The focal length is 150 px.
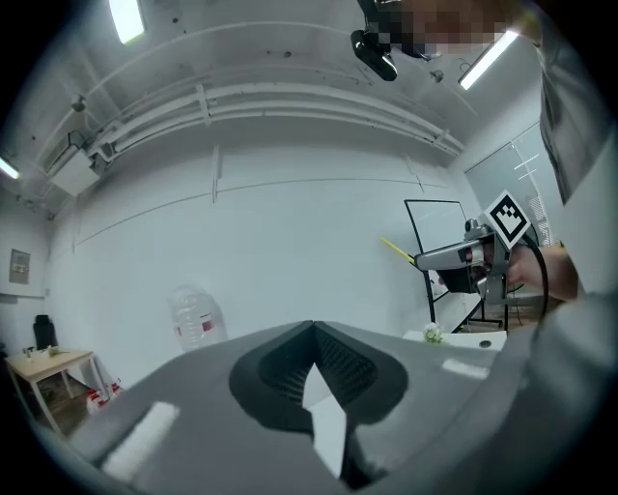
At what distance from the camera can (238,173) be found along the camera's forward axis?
1162mm

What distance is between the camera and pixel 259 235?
3.538ft

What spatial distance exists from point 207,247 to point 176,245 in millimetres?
291

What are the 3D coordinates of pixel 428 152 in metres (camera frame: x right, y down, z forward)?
(2.195, -1.791, 1.961)

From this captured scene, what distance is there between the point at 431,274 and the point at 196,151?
2484mm

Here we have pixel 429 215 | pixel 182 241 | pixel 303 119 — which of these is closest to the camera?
pixel 182 241

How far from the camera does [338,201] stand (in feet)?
4.20

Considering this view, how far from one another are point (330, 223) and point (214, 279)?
101.4 cm

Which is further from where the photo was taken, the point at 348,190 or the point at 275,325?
the point at 348,190

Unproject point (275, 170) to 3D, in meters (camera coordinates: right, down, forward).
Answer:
(-0.320, -0.722, 1.236)

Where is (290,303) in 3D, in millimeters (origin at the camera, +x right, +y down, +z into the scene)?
(-147, 401, 1019)

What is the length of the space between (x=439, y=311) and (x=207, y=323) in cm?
214.5

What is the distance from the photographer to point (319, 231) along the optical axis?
1.18 meters

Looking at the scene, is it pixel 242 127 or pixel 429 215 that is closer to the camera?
pixel 429 215

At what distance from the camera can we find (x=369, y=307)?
44.19 inches

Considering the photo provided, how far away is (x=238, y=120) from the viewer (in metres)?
1.32

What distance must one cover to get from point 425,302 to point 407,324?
1.116 ft

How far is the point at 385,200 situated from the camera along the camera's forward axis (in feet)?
4.61

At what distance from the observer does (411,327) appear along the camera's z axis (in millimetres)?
1161

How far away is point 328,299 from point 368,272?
0.42 m

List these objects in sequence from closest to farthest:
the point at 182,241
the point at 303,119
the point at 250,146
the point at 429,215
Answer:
the point at 182,241 < the point at 429,215 < the point at 250,146 < the point at 303,119

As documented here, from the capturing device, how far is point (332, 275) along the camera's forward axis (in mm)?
1123

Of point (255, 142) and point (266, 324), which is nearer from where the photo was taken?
point (266, 324)
